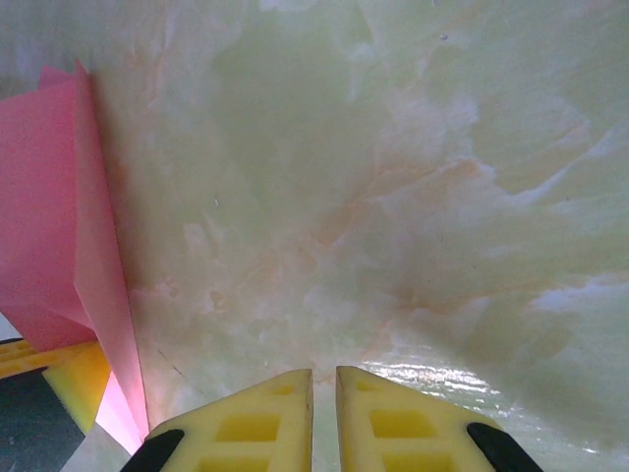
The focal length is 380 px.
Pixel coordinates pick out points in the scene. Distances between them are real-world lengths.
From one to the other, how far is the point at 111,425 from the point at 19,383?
0.244 feet

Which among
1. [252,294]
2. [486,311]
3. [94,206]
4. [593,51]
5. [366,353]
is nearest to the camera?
[593,51]

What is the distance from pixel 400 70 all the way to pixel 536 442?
0.10 metres

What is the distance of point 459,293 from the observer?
0.10 metres

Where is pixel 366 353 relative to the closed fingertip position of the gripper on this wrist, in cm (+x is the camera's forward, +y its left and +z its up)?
(2.3, -1.3, 0.1)

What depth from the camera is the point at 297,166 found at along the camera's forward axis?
0.12m

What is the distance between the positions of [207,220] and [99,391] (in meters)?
0.10

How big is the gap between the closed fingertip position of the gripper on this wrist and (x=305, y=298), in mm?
37

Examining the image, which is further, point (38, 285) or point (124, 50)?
point (38, 285)

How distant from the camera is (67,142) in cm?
18.1

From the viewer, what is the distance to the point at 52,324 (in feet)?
0.59

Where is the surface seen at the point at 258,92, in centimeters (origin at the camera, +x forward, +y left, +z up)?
(12.0, 1.8, 4.5)

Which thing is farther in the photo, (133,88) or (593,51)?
(133,88)

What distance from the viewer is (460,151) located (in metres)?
0.09

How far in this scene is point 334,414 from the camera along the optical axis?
0.13 metres

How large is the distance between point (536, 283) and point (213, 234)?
0.11 m

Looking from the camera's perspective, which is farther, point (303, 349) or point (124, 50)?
point (124, 50)

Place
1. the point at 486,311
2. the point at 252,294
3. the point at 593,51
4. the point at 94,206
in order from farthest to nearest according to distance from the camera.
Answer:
the point at 94,206 > the point at 252,294 > the point at 486,311 > the point at 593,51

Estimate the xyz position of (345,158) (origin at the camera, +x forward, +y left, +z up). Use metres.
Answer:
(0.107, -0.008, 0.022)

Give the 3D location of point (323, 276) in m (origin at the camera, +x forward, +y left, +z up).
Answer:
(0.119, -0.002, -0.012)

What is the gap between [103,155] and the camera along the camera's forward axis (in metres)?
0.18

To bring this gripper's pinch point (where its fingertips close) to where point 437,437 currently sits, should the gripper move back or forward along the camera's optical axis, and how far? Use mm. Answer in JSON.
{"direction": "back", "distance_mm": 31}

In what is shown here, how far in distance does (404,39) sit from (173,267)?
12.7cm

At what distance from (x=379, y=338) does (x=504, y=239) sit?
0.05 meters

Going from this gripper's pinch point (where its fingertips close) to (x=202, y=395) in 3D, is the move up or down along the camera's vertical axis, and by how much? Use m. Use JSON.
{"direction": "down", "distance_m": 0.036}

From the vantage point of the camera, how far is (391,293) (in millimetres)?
107

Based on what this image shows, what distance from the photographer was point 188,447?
0.06 meters
